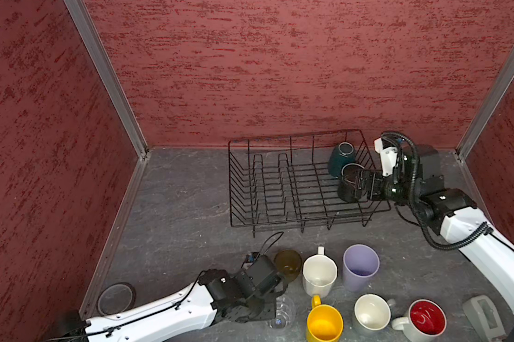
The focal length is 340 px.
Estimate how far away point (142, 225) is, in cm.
103.6
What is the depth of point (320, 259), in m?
0.842
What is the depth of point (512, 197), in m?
1.010
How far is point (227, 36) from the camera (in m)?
0.937
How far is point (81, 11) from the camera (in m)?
0.868
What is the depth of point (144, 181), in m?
1.151
